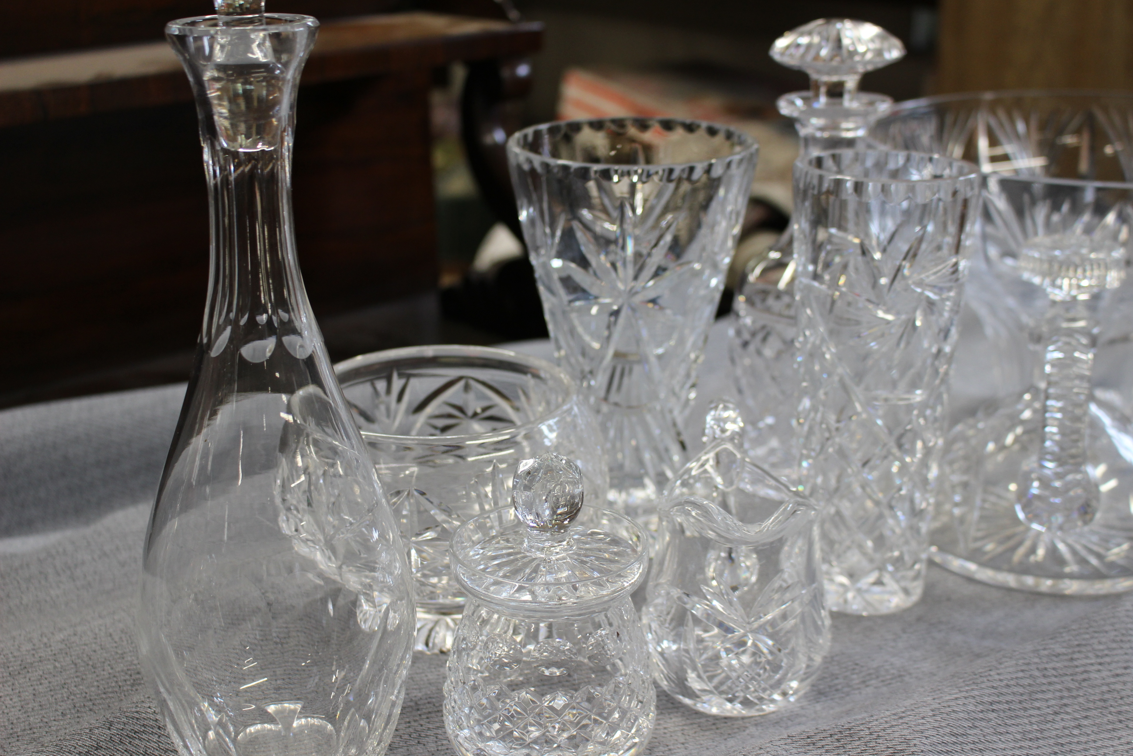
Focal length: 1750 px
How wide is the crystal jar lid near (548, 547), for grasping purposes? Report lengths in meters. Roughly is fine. About 0.07 m.
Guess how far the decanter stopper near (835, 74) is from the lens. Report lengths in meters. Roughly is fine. Maybe 0.80 m.
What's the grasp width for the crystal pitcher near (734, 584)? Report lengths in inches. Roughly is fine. Best guess: 3 in.
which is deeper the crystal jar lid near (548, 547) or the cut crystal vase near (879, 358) The cut crystal vase sits farther back.
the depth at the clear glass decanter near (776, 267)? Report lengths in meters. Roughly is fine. That's 0.85 m.
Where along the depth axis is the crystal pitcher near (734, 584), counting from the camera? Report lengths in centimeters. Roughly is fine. Somewhere near 68 cm.
